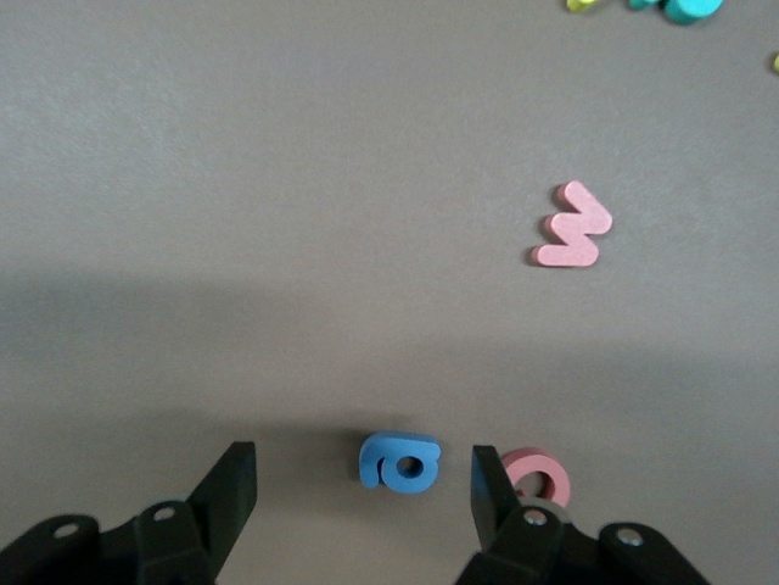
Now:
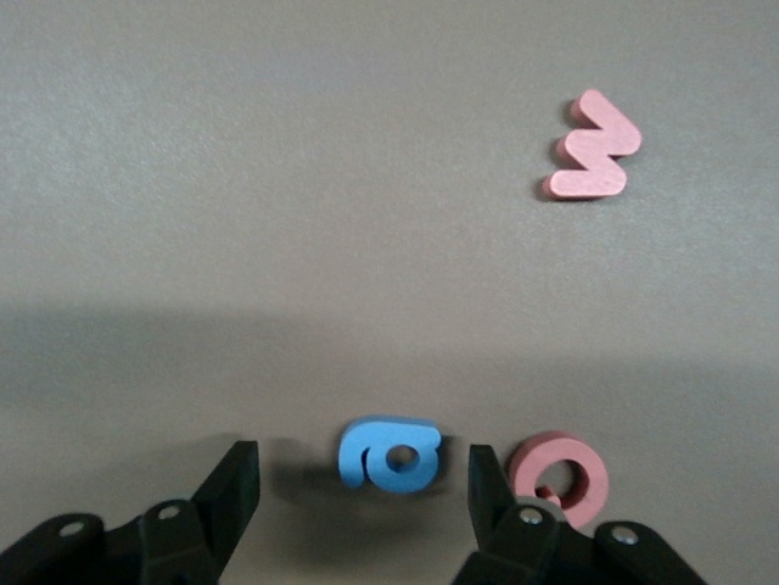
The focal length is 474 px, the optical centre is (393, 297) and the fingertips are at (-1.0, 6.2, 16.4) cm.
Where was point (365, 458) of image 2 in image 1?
[380, 465]
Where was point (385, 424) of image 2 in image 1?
[397, 440]
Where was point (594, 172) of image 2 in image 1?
[573, 247]
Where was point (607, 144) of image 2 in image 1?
[585, 225]
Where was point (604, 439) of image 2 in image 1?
[570, 455]
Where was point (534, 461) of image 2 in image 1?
[513, 472]
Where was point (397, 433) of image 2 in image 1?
[406, 447]
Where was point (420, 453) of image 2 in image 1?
[424, 463]
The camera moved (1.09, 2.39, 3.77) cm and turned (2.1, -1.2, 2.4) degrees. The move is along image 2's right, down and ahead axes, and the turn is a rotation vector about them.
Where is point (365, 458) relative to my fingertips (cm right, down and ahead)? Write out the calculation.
In image 1: (380, 465)
Lens distortion: small
Without the rotation = (380, 465) rotated by (-2.1, 1.2, -2.4) degrees = (397, 485)
Disparity in x = 397 - 365 = 32 px
Pixels from centre = 397 - 393 = 4 px
Depth = (focal length * move right - pixels from centre * move ahead) / disparity = (474 * 1.09 - 4 * 3.77) / 32 = (516.66 - 15.08) / 32 = 501.58 / 32 = 15.7 cm
Right of the camera = (x - centre x) * depth / focal length = (365 - 393) * 15.7 / 474 = -0.9 cm
Down from the camera = (y - centre y) * depth / focal length = (458 - 297) * 15.7 / 474 = 5.3 cm
Offset = (right, down, depth) - fingertips = (-0.9, 5.3, 15.7) - (-1.0, 6.2, 16.4) = (0.1, -0.9, -0.7) cm
Between the fingers? yes
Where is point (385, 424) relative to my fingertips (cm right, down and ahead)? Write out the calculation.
In image 1: (397, 440)
Lens distortion: small
Without the rotation = (397, 440) rotated by (-2.1, 1.2, -2.4) degrees = (413, 459)
Disparity in y = 459 - 424 = 35 px
Pixels from centre = 459 - 297 = 162 px
Depth = (focal length * move down - pixels from centre * move ahead) / disparity = (474 * 2.39 - 162 * 3.77) / 35 = (1132.86 - 610.74) / 35 = 522.12 / 35 = 14.9 cm
Right of the camera = (x - centre x) * depth / focal length = (385 - 393) * 14.9 / 474 = -0.3 cm
Down from the camera = (y - centre y) * depth / focal length = (424 - 297) * 14.9 / 474 = 4.0 cm
Offset = (right, down, depth) - fingertips = (-0.3, 4.0, 14.9) - (-1.0, 6.2, 16.4) = (0.7, -2.2, -1.5) cm
Between the fingers? no
